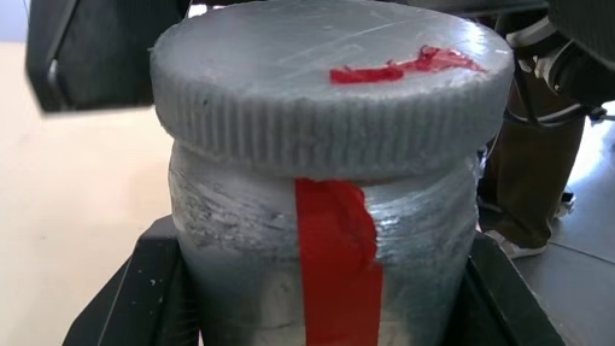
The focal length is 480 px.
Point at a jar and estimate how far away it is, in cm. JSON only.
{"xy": [338, 301], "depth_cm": 6.1}
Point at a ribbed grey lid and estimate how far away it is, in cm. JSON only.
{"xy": [331, 71], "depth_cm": 5.7}
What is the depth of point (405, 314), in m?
0.064
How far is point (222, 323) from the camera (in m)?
0.071
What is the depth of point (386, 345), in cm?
6.6
